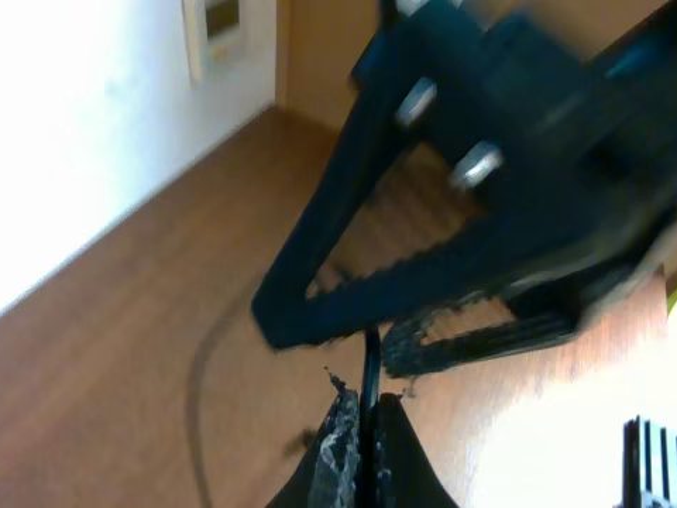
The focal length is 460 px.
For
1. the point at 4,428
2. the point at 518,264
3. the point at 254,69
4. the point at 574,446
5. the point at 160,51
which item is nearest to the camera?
the point at 518,264

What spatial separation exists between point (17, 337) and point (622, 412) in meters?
0.737

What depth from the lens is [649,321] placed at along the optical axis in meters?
0.674

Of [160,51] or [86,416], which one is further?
[160,51]

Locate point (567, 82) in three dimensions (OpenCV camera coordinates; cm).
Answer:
(4.9, -3.7, 9.4)

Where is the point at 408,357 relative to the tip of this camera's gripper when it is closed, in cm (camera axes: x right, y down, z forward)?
(2.2, 0.9, 9.3)

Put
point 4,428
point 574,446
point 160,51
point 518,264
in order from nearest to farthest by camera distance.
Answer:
point 518,264 < point 4,428 < point 574,446 < point 160,51

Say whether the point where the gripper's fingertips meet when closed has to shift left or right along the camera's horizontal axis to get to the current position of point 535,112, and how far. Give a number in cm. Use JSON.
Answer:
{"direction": "right", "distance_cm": 3.1}

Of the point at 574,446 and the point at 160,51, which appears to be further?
the point at 160,51

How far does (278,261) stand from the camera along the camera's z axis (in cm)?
11.2

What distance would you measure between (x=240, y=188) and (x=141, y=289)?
23.4cm

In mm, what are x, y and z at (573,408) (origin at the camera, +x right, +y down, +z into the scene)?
(300, 197, 559)

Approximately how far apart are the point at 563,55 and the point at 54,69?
54.3 cm

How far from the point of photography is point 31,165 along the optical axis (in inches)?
20.37

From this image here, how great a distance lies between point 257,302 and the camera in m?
0.113

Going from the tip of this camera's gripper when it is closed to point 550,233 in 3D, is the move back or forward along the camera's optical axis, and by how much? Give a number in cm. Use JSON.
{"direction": "back", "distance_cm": 1.8}

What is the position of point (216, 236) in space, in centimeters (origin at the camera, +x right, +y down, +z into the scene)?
(-17.5, -2.5, 68.1)

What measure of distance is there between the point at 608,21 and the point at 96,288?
751 millimetres

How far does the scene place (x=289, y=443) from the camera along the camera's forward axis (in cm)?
49.5

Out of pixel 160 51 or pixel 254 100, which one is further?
pixel 254 100

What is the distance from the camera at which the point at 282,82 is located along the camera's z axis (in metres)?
0.909

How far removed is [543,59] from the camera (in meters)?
0.098

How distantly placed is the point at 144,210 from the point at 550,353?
24.33 inches

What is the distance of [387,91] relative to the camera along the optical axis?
3.90 inches

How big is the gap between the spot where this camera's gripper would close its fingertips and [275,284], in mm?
38

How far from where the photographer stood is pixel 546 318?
0.171 m

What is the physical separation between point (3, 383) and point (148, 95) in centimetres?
38.0
